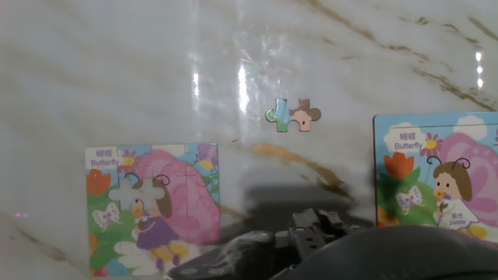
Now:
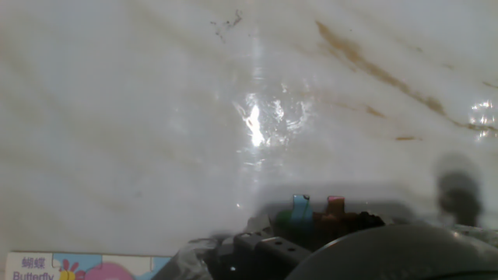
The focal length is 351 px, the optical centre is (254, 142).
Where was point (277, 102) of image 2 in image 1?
[263, 36]
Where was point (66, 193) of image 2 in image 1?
[121, 106]
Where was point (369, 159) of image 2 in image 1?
[326, 73]
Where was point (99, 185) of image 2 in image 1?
[143, 100]
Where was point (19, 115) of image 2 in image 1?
[80, 53]
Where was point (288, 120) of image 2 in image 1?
[270, 49]
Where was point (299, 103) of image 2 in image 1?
[278, 36]
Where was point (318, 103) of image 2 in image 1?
[290, 36]
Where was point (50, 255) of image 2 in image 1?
[114, 148]
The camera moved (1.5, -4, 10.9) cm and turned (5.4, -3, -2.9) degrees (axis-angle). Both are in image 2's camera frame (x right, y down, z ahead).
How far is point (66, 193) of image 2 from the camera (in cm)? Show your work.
Same point in image 1: (121, 106)
Lens distortion: small
With the camera's turn undone = (121, 106) rotated by (-5.4, 3, 2.9) degrees = (143, 133)
Shift in x = 143 - 66 = 77 px
Pixels from centre = 143 - 254 = -111 px
Depth = (focal length × move right - pixels from centre × move ahead) / shift = (351 × 1.5 - (-111) × 10.9) / 77 = (526.5 - (-1209.9)) / 77 = 1736.4 / 77 = 22.6 cm
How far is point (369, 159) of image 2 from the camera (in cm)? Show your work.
Same point in image 1: (326, 73)
Lens distortion: small
With the camera's turn undone = (326, 73) rotated by (-5.4, 3, 2.9) degrees = (347, 110)
Shift in y = 110 - 159 = -49 px
Pixels from centre = 110 - 142 = -32 px
Depth = (focal length × move down - pixels from centre × move ahead) / shift = (351 × (-4) - (-32) × 10.9) / (-49) = (-1404 - (-348.8)) / (-49) = -1055.2 / (-49) = 21.5 cm
